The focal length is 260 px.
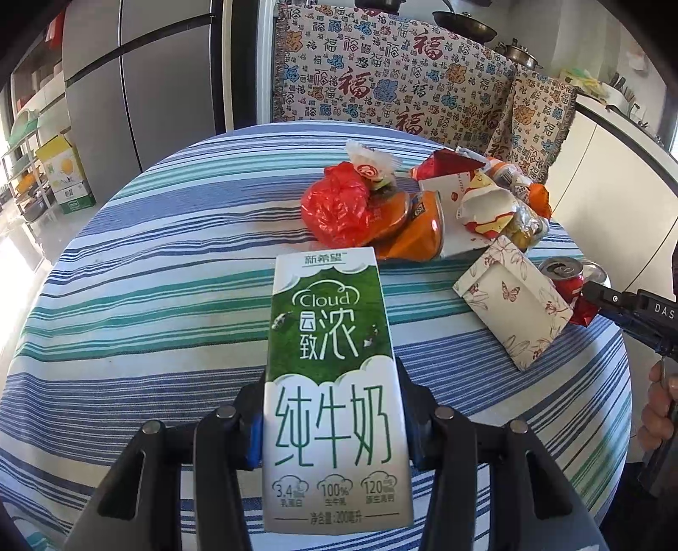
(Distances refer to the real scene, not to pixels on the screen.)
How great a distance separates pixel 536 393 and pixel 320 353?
0.154 metres

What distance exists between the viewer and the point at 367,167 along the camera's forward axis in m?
0.171

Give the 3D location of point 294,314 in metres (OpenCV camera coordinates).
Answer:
(-0.017, 0.008, 0.106)

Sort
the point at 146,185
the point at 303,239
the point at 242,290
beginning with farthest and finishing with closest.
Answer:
the point at 146,185 → the point at 303,239 → the point at 242,290

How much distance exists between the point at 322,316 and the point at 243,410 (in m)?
0.048

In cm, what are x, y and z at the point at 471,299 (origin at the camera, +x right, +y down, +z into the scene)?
(9.3, 0.3, 16.2)

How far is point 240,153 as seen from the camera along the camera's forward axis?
0.944ft

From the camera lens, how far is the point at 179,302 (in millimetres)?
145

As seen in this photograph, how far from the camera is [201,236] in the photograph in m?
0.183

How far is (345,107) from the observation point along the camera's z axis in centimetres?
80.2

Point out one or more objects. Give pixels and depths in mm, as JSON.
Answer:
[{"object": "round table", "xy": [148, 276], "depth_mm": 153}, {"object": "green-and-white milk carton", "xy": [331, 322], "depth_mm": 103}]

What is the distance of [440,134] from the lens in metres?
0.885

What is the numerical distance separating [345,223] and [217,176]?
183 millimetres

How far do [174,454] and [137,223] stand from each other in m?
0.218

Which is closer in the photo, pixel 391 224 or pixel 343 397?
pixel 343 397

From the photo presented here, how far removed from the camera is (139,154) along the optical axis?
768 mm

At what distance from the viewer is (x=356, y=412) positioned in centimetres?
8.1

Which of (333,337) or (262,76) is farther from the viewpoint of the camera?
(262,76)
